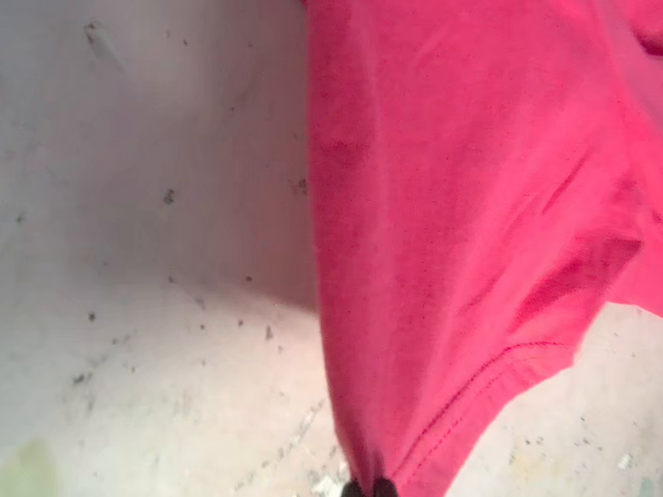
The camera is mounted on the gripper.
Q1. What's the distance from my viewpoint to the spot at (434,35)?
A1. It's about 12.6 cm away.

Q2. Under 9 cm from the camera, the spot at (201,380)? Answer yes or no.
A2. No

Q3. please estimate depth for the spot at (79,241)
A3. Maybe 10.7 cm.

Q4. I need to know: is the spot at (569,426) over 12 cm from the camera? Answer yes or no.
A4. Yes

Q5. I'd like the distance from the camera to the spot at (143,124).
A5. Looks like 11.0 cm.

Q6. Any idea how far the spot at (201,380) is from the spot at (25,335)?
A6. approx 4.3 cm

